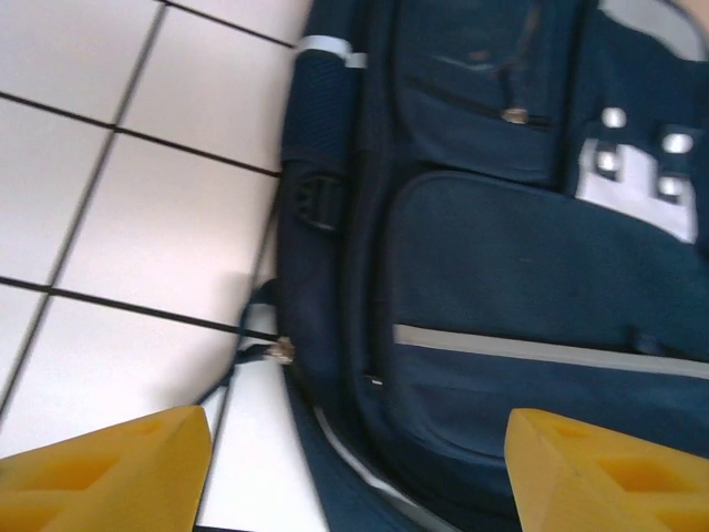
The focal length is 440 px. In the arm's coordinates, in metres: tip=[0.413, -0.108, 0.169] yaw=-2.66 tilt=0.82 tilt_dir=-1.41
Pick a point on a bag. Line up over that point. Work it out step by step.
Bag: pixel (493, 216)
Where the gripper would land: (262, 415)
Offset right in the image ≈ 0.120 m
Offset up in the image ≈ 0.110 m
Image right, in the arm's axes = (cos(yaw), sin(yaw)) = (cos(-2.66), sin(-2.66)) = (-0.886, -0.463)
Image up, in the arm's axes = (-sin(yaw), cos(yaw)) = (0.463, -0.886)
Move = offset right × image right + offset up × image up = 0.120 × (-0.886, -0.463) + 0.110 × (0.463, -0.886) = (-0.055, -0.153) m
Goal = tip + move = (0.413, -0.108) + (-0.055, -0.153) = (0.358, -0.261) m
Distance to move = √((-0.055)² + (-0.153)²) = 0.163 m
Already lined up (within 0.02 m)? 0.163 ≥ 0.02, so no
